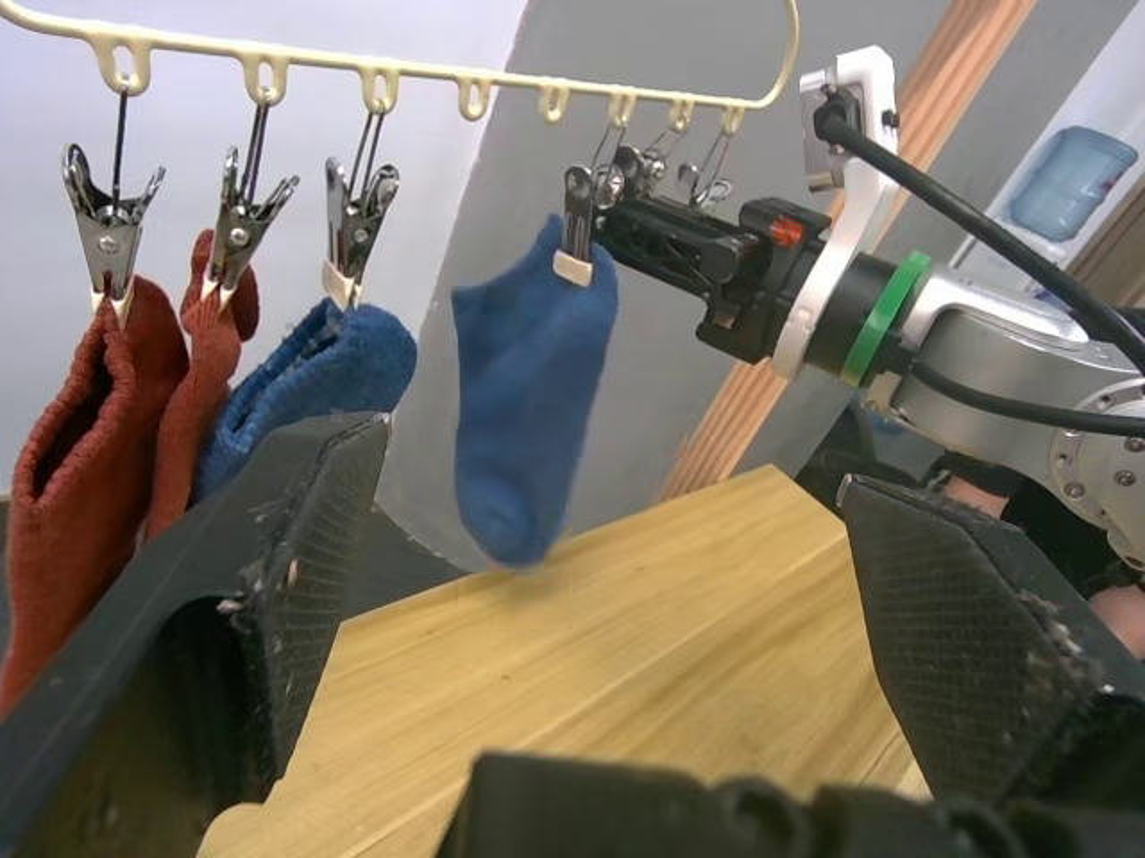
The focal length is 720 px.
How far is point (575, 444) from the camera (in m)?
0.40
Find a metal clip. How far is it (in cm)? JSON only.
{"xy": [244, 222], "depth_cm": 20.5}
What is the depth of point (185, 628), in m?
0.06
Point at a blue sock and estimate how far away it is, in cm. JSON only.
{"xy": [534, 331], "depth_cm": 34.7}
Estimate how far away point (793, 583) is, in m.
0.54
